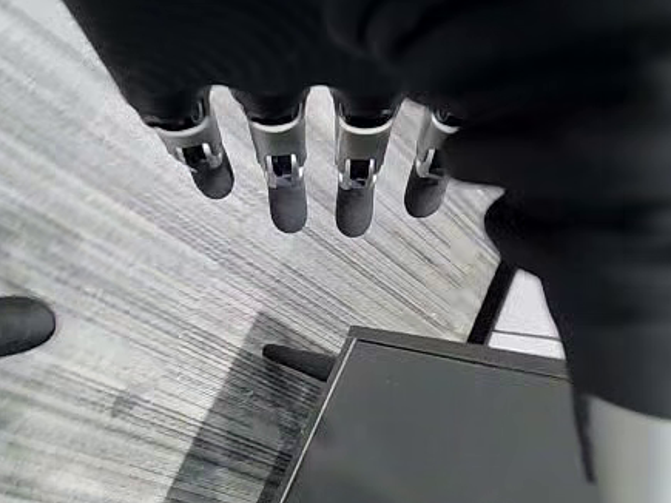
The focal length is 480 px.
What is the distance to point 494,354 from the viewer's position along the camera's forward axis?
389 millimetres

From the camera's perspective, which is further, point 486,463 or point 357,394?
point 357,394

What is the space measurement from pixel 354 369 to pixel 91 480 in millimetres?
357

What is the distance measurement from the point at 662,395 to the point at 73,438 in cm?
63.5

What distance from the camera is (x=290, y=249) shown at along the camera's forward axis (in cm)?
71.5

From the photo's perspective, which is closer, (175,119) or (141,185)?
(175,119)

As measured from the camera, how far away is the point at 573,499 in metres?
0.288

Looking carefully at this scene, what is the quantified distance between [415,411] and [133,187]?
417 millimetres

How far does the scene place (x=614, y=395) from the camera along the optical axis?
0.067m

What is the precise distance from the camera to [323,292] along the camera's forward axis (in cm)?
75.2

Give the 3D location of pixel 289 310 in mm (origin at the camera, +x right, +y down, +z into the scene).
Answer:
(-70, 91, 717)

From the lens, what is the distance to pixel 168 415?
0.617 m

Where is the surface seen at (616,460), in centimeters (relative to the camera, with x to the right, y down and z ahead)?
(4.4, 3.3, 7.3)

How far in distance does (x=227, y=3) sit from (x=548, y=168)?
4.8cm

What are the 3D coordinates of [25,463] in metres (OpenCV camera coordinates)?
(-0.347, 0.238, 0.524)

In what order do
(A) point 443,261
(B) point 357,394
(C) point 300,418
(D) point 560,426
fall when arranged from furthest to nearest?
1. (A) point 443,261
2. (C) point 300,418
3. (B) point 357,394
4. (D) point 560,426

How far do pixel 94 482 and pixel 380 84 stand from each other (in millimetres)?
643

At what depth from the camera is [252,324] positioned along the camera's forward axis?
0.682m

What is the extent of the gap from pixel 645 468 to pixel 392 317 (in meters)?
0.776

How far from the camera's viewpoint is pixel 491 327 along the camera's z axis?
2.947 ft

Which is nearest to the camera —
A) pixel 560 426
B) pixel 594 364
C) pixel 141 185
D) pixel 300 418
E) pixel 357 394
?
pixel 594 364

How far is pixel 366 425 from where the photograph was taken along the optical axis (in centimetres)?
43.7
